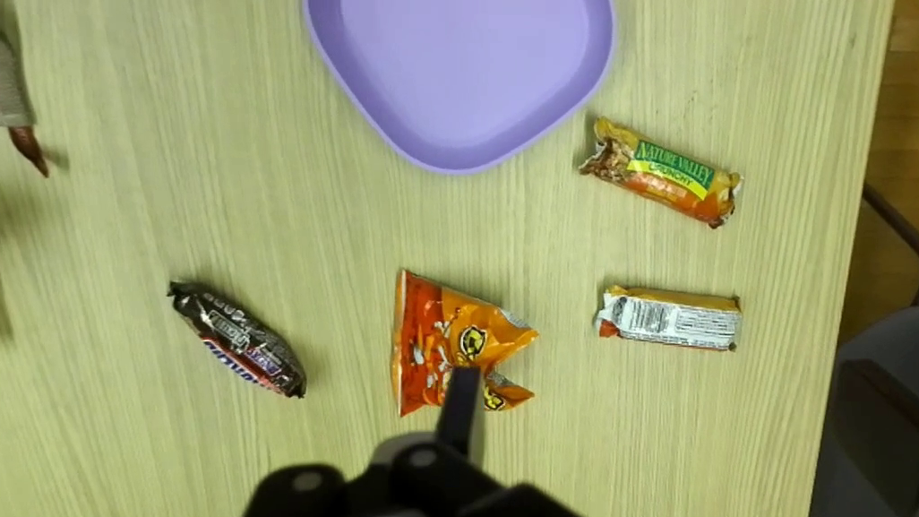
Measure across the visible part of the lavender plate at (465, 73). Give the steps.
Physical size: about 17.3 cm
Edges: (343, 86), (596, 86)
Apparent size = 596 - 343 = 253 px
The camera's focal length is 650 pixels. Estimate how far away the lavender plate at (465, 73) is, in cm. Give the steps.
Distance = focal length * physical size / apparent size = 650 * 17.3 / 253 = 44.4 cm
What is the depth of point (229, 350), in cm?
49.9
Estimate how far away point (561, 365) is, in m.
0.564
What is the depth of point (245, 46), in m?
0.446
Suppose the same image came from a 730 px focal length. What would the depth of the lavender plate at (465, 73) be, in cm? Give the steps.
Distance = focal length * physical size / apparent size = 730 * 17.3 / 253 = 49.9 cm
